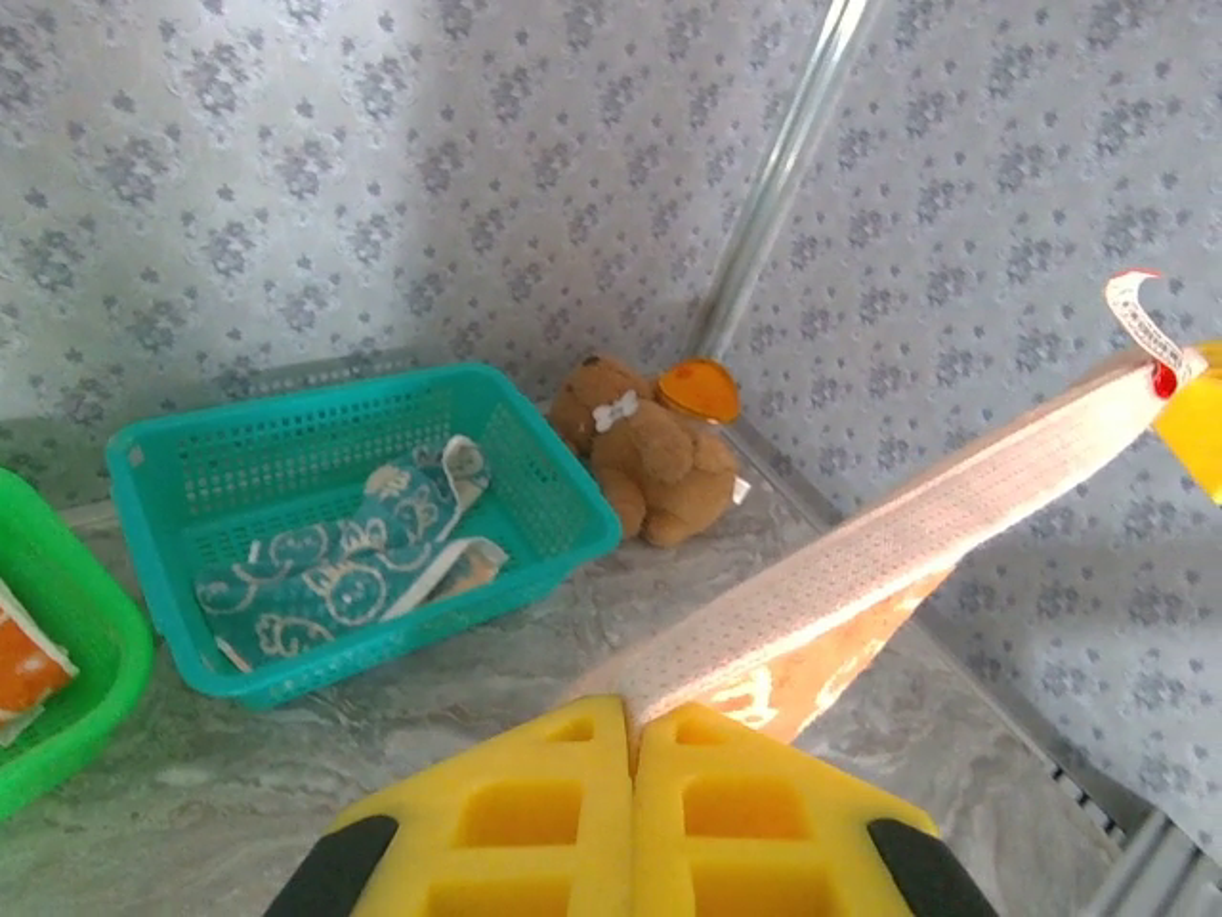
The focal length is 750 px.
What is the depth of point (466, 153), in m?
0.66
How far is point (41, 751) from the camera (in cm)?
42.1
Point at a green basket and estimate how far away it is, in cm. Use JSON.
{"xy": [86, 679], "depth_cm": 52.3}
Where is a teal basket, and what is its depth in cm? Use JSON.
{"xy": [552, 499], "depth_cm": 71.6}
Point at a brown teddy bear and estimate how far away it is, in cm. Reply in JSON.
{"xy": [652, 457], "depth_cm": 74.2}
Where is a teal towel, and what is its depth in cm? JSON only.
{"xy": [327, 574], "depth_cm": 60.1}
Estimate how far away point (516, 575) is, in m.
0.59
